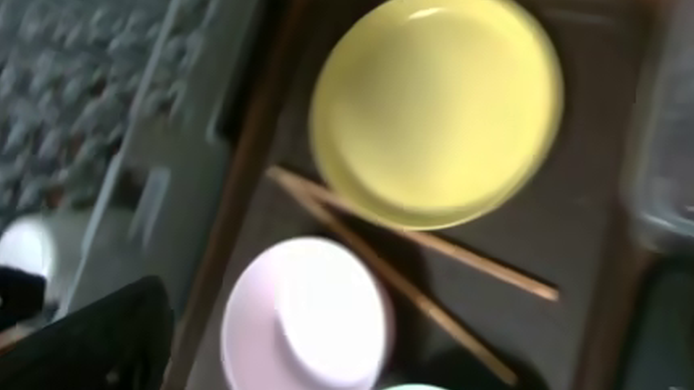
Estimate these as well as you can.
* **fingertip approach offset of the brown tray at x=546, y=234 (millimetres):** 218
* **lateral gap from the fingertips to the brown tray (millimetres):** 79 right
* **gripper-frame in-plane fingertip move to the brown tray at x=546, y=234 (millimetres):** 79 right / 135 down
